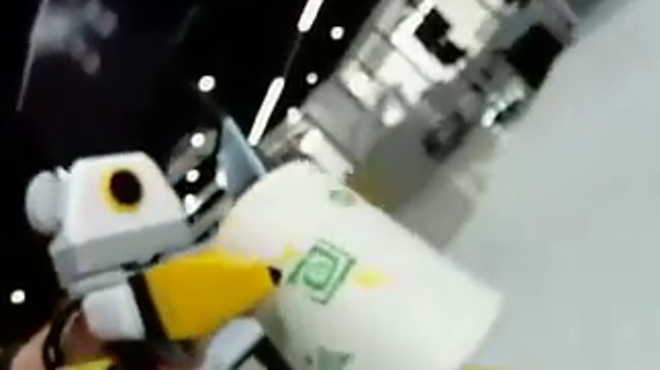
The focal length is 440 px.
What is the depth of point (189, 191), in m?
5.728
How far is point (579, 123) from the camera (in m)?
0.563
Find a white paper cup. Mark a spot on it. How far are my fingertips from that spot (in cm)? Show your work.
Where the fingertips would meet: pixel (310, 358), depth ≈ 12.8 cm
White paper cup: pixel (376, 317), depth ≈ 11.5 cm
Forward = object depth − fingertip depth = 11.5 − 12.8 = -1.3 cm
Right of the fingertips ≈ 1.7 cm
Down from the fingertips ≈ -1.7 cm
Straight-line distance = √(forward² + right² + down²) = √((-1.3)² + 1.7² + (-1.7)²) = 2.7 cm
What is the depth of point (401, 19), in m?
5.154
